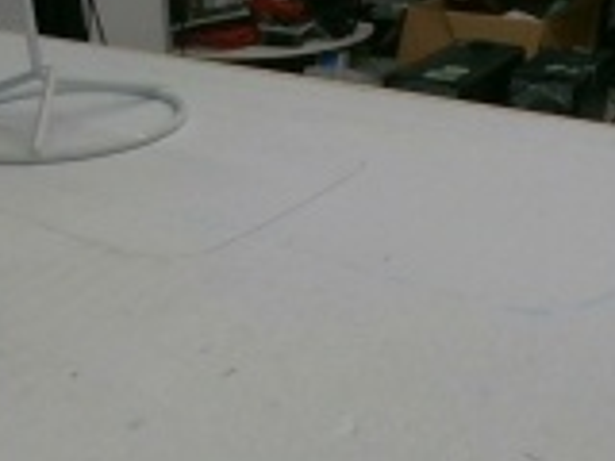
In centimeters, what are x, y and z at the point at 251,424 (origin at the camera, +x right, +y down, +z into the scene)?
(-1.4, 5.0, 21.5)

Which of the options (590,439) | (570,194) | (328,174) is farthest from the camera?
(328,174)

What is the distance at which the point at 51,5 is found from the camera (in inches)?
51.95

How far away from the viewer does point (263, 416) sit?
21.7cm

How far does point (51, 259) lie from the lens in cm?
30.4

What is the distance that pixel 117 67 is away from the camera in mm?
580

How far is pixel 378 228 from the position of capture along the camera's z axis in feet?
1.06

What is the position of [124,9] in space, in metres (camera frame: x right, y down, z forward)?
(-0.548, -0.662, 2.504)

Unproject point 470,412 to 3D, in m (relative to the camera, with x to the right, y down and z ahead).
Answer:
(0.042, 0.047, 0.217)

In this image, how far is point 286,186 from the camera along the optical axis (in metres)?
0.37

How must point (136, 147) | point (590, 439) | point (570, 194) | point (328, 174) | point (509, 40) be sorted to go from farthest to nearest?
point (509, 40) → point (136, 147) → point (328, 174) → point (570, 194) → point (590, 439)

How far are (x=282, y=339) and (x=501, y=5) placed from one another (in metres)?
2.85

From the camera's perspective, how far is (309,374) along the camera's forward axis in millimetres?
235

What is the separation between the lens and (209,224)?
0.33 metres

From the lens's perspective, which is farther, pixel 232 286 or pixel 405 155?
pixel 405 155

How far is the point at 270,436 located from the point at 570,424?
0.08 meters

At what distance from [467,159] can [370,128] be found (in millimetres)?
66

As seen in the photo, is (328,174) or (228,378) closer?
(228,378)

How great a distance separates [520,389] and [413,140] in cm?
21.5

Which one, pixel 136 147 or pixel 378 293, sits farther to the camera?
pixel 136 147

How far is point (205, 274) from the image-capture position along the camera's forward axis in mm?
292

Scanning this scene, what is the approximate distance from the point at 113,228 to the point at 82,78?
257 millimetres

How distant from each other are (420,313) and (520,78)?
1678 millimetres
